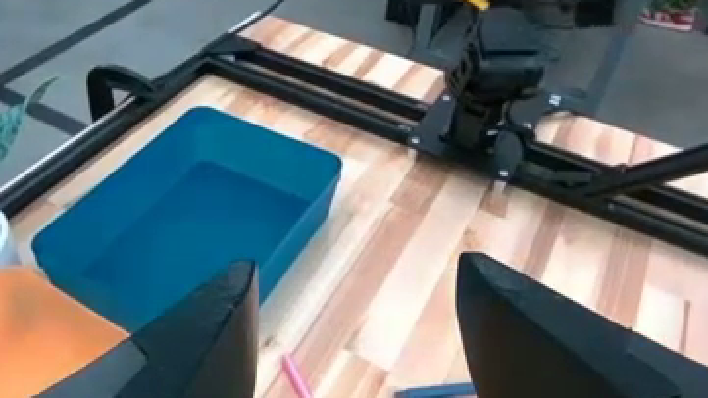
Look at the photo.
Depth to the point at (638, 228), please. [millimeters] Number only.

714

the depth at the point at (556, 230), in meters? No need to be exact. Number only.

0.70

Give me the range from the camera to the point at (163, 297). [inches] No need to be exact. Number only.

23

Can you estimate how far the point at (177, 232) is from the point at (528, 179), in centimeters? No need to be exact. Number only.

40

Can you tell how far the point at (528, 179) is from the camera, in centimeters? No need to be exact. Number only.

74

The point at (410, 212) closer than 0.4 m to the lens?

No.

